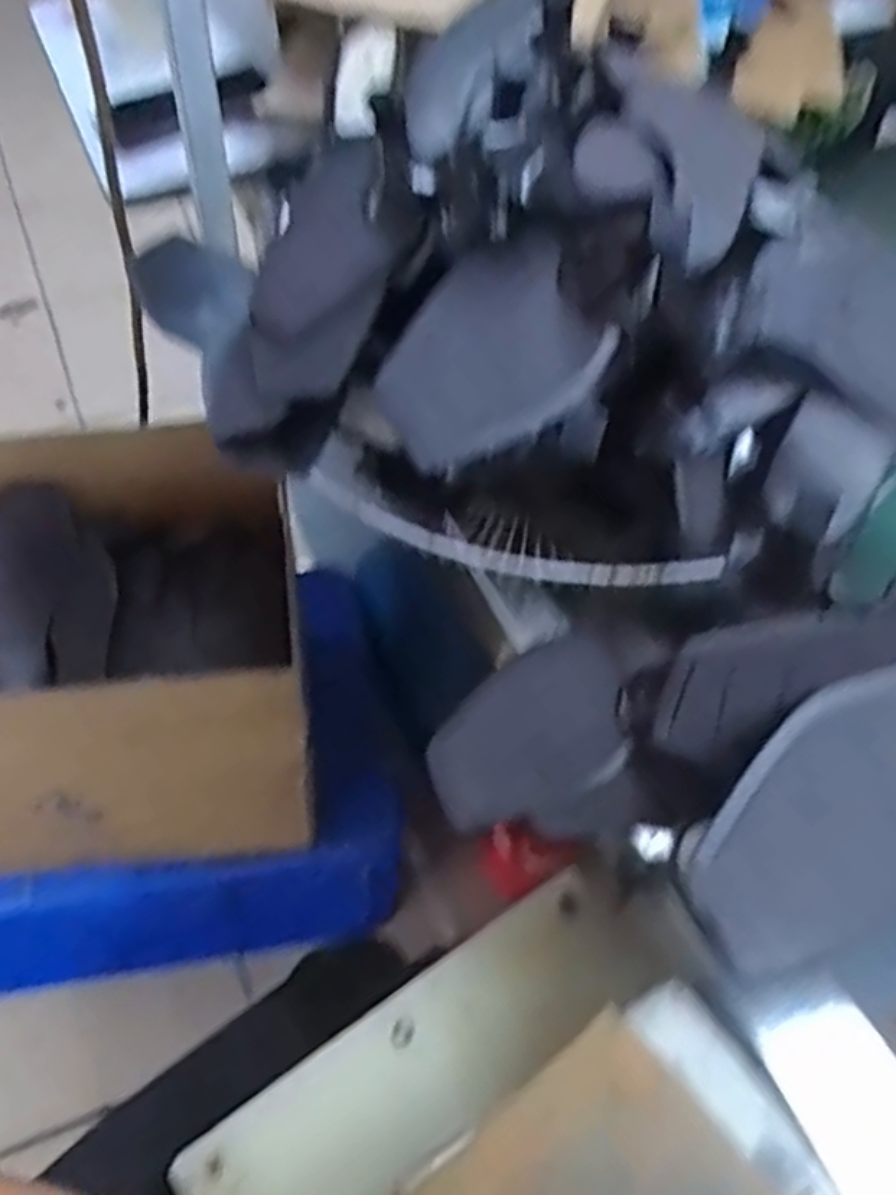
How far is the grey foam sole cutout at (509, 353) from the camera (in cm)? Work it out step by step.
Edges: (416, 463), (615, 328)
True size ~ 11.8 cm
Apparent size = sqrt((615 - 416)**2 + (463 - 328)**2) = 240 px
Focal length ~ 880 px
Depth = focal length * true size / apparent size = 880 * 11.8 / 240 = 43.3 cm
